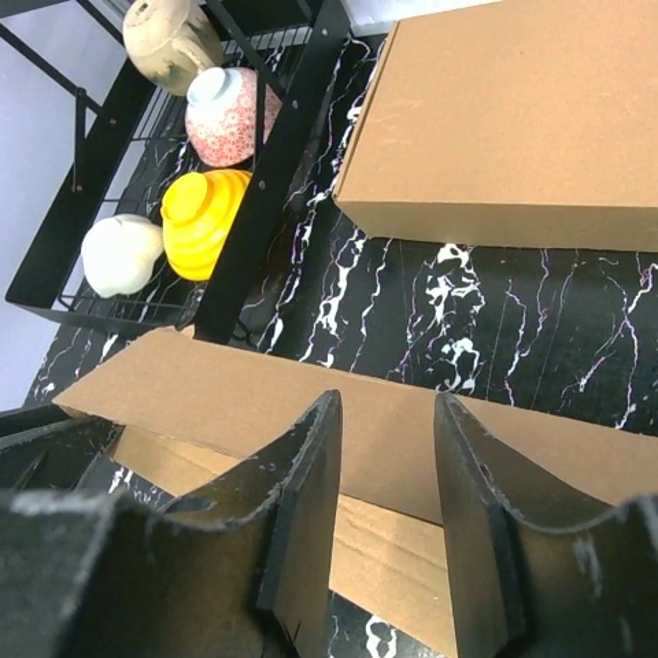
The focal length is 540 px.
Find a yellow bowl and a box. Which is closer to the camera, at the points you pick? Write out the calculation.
Yellow bowl: pixel (200, 204), depth ~ 48.8 cm
Box: pixel (522, 124), depth ~ 36.8 cm
Comparison: 36.8 < 48.8
Closer: box
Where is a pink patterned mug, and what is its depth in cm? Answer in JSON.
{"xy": [221, 95], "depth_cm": 53.6}
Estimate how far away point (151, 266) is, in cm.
56.2
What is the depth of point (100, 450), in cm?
26.3
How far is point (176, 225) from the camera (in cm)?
50.0
